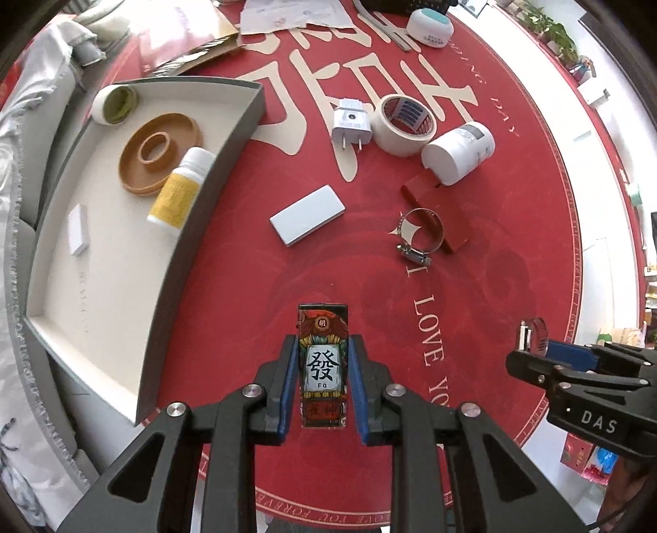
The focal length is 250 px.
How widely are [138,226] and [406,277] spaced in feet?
0.737

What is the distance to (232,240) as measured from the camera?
17.8 centimetres

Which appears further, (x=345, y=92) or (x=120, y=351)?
(x=345, y=92)

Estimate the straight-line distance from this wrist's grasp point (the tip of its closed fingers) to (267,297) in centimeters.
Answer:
6.5

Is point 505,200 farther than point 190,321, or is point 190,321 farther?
point 505,200

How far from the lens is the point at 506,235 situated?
0.644 feet

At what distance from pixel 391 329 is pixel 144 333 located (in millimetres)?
198

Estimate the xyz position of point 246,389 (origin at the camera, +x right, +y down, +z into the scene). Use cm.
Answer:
(-2.6, 3.8, 7.9)

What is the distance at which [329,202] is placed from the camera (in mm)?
174

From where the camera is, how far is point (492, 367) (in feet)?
0.616

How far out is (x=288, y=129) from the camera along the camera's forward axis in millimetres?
186

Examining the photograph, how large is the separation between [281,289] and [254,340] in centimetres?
4.3

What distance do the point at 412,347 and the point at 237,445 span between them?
159mm

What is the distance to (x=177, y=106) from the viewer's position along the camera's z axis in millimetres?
178

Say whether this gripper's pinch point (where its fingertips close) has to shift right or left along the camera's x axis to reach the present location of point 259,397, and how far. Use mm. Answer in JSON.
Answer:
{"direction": "left", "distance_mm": 21}

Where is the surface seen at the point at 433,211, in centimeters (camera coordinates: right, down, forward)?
(8.0, -4.9, 16.7)

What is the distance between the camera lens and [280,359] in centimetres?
9.8

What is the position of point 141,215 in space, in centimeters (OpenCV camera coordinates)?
(-15.5, -5.5, 17.0)

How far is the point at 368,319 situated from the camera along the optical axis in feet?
0.596

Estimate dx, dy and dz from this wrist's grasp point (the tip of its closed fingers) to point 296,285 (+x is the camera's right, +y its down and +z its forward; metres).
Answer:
(-0.018, -0.031, 0.049)

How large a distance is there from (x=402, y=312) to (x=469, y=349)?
0.076 metres

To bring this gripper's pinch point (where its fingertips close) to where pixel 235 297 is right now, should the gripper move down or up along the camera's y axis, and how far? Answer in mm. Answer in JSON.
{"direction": "up", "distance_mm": 22}

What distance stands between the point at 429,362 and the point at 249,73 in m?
0.324

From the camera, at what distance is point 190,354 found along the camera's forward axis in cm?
17.0
